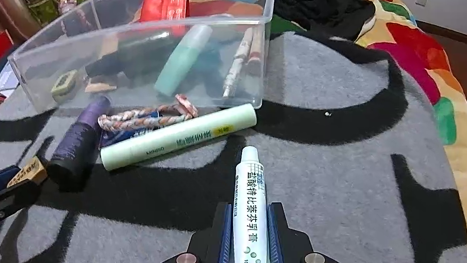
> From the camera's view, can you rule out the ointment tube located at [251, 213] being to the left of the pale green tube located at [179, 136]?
yes
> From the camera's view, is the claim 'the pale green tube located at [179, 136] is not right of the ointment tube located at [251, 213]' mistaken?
no
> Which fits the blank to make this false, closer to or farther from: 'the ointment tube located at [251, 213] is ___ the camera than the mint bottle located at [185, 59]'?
farther from
